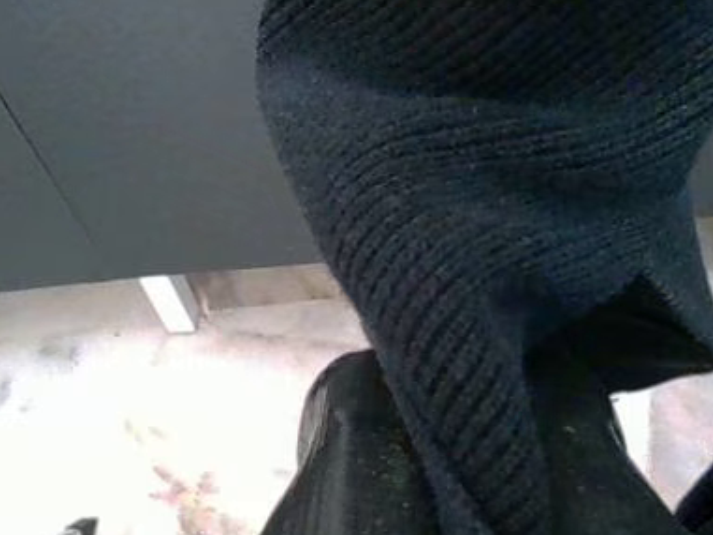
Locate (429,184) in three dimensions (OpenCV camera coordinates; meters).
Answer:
(0.006, -0.007, 0.065)

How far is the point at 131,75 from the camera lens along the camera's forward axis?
55.7 centimetres

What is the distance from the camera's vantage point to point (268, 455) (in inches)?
33.06

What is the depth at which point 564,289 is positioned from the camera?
6.7 cm

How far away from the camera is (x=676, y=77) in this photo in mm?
68

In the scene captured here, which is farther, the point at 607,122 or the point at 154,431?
the point at 154,431

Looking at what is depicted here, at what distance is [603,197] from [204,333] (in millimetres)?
912

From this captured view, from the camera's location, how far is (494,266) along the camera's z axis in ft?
0.206

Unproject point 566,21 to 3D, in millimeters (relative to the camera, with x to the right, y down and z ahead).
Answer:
(18, -21, 66)

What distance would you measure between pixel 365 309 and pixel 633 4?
1.35 inches

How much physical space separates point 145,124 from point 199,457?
0.413 m

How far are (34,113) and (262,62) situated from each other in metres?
0.570

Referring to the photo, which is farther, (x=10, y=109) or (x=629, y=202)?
(x=10, y=109)

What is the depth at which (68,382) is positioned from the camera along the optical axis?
37.20 inches

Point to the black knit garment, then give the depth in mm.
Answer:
(519, 169), 67 mm

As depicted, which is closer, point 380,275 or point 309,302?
point 380,275

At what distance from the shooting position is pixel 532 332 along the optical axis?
68 millimetres

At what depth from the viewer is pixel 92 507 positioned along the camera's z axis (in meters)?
0.836
